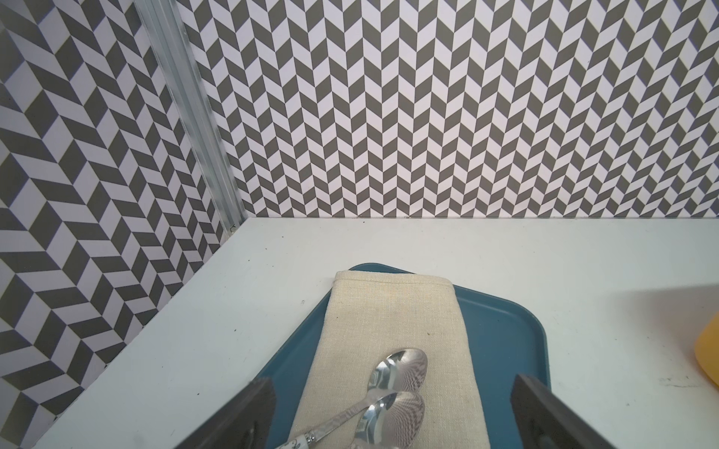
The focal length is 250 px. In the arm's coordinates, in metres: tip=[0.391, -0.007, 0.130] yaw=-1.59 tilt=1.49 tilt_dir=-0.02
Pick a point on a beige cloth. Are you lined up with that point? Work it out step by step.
Beige cloth: at (388, 311)
Spot straight below the gripper: below the picture
Offset right in the picture ≈ 0.013 m
Offset up in the picture ≈ 0.128 m
Picture right, in the arm's axes = (cos(yaw), sin(yaw)) = (cos(-1.59), sin(-1.59)) = (-0.019, -1.000)
Picture up, in the arm's axes = (-sin(yaw), cos(yaw)) = (1.000, -0.019)
Move = offset right × picture right + offset up × picture up = 0.013 × (-0.019, -1.000) + 0.128 × (1.000, -0.019) = (0.128, -0.015) m
New position = tip + move = (0.391, -0.007) + (0.128, -0.015) = (0.519, -0.022) m
Length of the move = √(0.128² + (-0.015)²) = 0.129 m
Lined up (within 0.02 m)? 0.129 ≥ 0.02, so no
